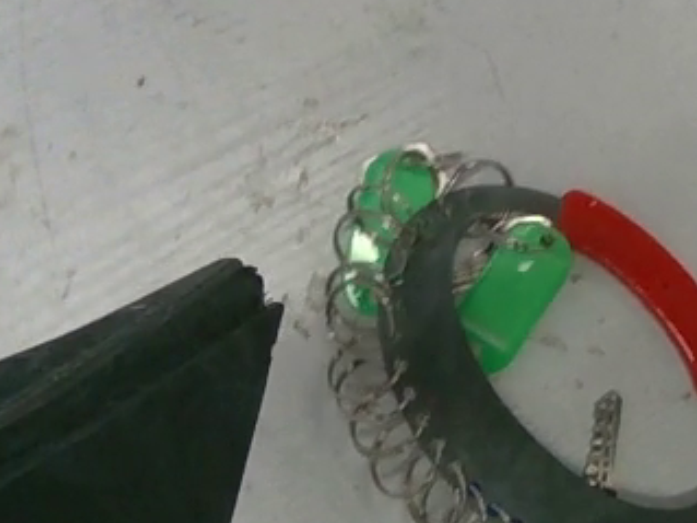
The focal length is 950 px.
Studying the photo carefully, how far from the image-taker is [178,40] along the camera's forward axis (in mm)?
284

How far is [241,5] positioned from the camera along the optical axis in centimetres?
28.4

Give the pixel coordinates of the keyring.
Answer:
(516,460)

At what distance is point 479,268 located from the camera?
0.915 ft

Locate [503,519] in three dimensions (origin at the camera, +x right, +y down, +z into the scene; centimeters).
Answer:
(4.6, 7.5, 28.1)

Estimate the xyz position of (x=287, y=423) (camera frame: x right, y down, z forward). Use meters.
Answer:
(-0.015, 0.045, 0.283)

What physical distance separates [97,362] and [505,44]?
203 millimetres

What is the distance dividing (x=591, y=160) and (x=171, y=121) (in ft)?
0.403

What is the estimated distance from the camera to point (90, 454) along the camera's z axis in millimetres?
104

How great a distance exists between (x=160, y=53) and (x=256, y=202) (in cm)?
5.0

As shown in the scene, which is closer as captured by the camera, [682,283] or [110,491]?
[110,491]

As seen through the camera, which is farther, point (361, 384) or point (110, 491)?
point (361, 384)

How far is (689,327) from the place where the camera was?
27.7 centimetres

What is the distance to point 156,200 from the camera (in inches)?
11.16

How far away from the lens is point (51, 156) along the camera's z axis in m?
0.284

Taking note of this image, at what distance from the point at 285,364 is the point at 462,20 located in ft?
0.372

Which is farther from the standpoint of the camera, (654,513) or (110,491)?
(654,513)

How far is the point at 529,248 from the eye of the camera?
0.278m
